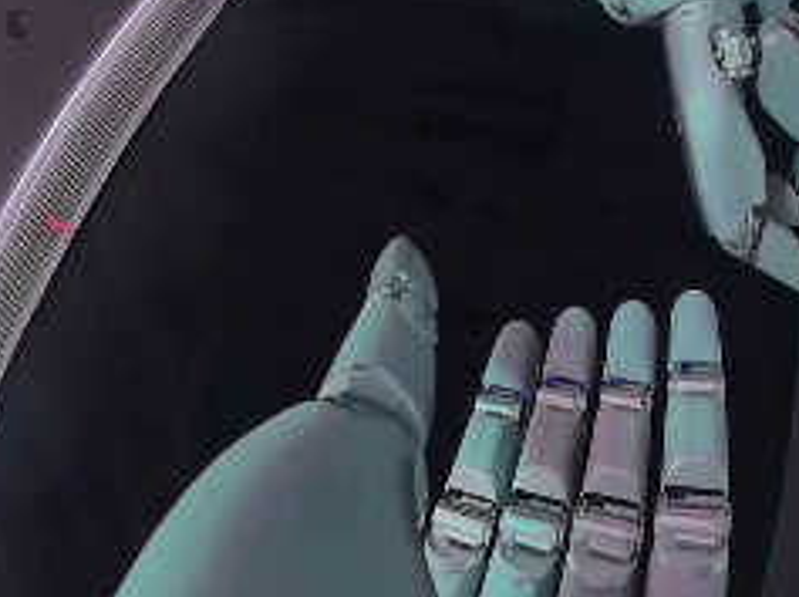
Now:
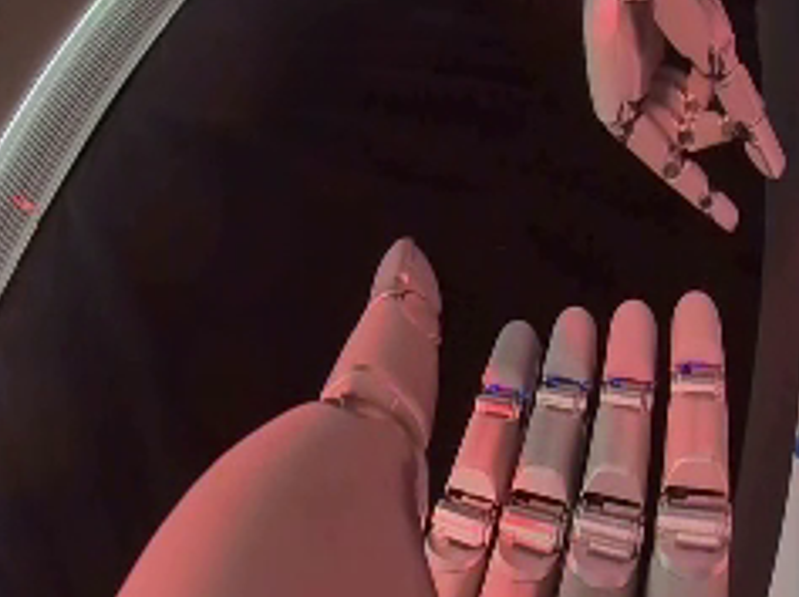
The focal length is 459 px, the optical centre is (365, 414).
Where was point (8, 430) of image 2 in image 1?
[38, 445]
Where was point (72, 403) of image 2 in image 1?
[103, 421]
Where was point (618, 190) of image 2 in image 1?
[648, 216]
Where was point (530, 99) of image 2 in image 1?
[560, 124]
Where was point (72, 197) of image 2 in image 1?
[102, 215]
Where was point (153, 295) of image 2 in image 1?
[184, 316]
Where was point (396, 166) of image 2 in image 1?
[426, 192]
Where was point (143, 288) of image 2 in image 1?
[174, 309]
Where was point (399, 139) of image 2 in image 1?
[429, 165]
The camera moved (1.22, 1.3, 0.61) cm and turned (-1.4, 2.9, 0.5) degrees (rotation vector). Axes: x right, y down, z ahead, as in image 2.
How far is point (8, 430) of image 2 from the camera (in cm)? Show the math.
Same point in image 1: (38, 445)
Lens distortion: too large to triangulate
Estimated depth ≈ 79.3 cm
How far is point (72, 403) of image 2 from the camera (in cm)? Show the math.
Same point in image 1: (103, 421)
Lens distortion: too large to triangulate
Estimated depth ≈ 75.2 cm
